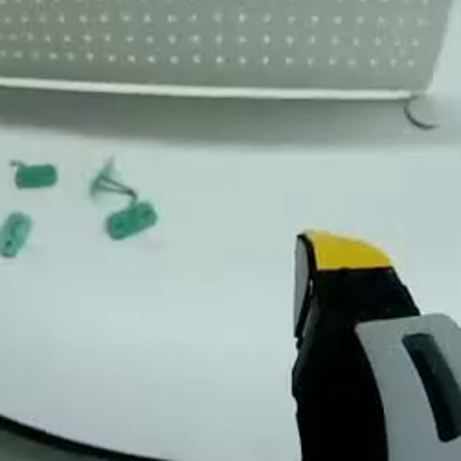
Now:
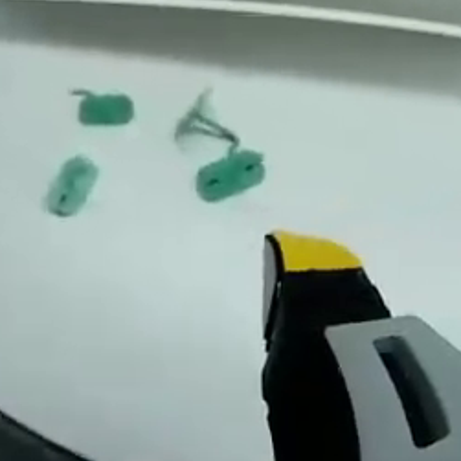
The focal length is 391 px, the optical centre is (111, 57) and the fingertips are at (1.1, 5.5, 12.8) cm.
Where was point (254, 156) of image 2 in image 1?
[148, 206]
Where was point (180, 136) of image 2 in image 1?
[93, 193]
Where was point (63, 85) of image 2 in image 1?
[2, 157]
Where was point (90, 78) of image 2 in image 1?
[23, 149]
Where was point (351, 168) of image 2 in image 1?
[230, 210]
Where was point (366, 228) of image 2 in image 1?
[242, 255]
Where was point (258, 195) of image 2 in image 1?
[154, 234]
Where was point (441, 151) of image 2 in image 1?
[311, 191]
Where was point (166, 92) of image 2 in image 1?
[81, 159]
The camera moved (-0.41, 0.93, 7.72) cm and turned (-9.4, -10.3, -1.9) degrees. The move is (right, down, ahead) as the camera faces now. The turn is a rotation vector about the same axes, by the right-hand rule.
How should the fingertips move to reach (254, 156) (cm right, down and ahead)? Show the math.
In image 1: (148, 206)
Lens distortion: too large to triangulate
Depth by eye ≈ 23.6 cm
Right of the camera ≈ 9.2 cm
Down from the camera ≈ 6.4 cm
From the fingertips = (right, down, depth) - fingertips = (9.2, 6.4, 23.6) - (1.1, 5.5, 12.8) = (8.1, 0.9, 10.8) cm
Between the fingers? no
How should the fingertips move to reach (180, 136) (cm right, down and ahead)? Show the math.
In image 1: (93, 193)
Lens distortion: too large to triangulate
Depth by eye ≈ 27.4 cm
Right of the camera ≈ 5.0 cm
Down from the camera ≈ 5.7 cm
From the fingertips = (right, down, depth) - fingertips = (5.0, 5.7, 27.4) - (1.1, 5.5, 12.8) = (3.9, 0.2, 14.6) cm
Between the fingers? no
